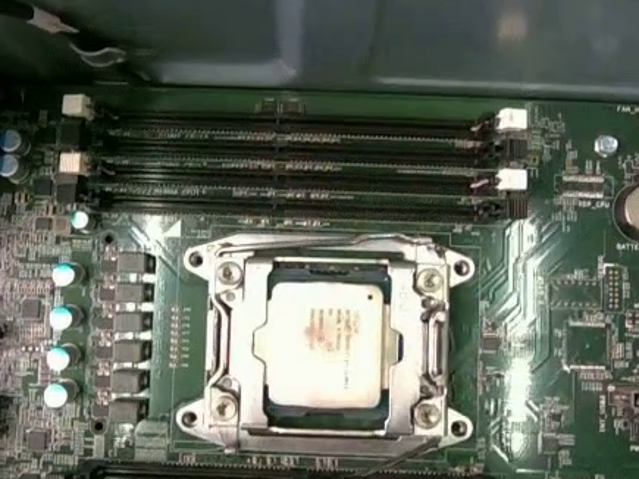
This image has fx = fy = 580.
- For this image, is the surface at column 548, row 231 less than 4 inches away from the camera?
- No.
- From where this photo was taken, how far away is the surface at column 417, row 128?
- 8.3 inches.
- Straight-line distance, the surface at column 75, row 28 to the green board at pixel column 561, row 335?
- 7.6 inches.
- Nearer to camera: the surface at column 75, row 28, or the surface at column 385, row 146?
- The surface at column 75, row 28.
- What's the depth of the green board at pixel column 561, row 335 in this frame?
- 8.2 inches.
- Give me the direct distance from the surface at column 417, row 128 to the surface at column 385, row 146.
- 0.5 inches.
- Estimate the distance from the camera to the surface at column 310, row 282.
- 7.9 inches.
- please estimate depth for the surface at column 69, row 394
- 7.7 inches.
